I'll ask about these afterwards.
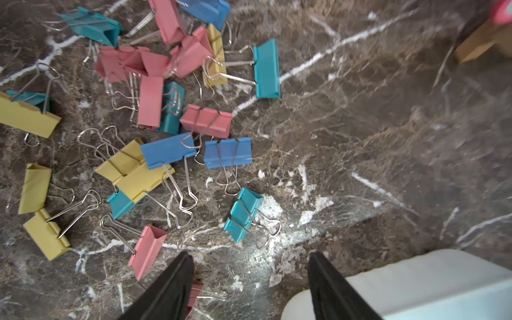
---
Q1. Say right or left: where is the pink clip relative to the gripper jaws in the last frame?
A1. Left.

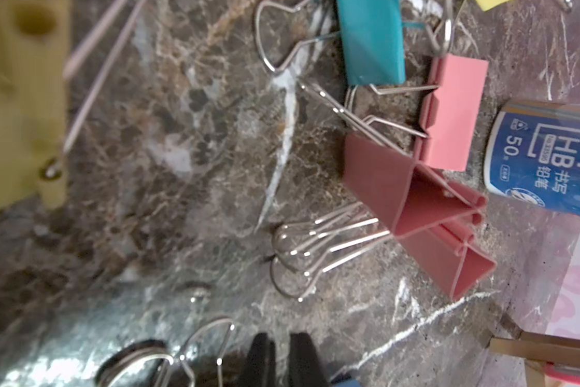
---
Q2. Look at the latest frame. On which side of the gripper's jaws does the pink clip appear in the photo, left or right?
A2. Right.

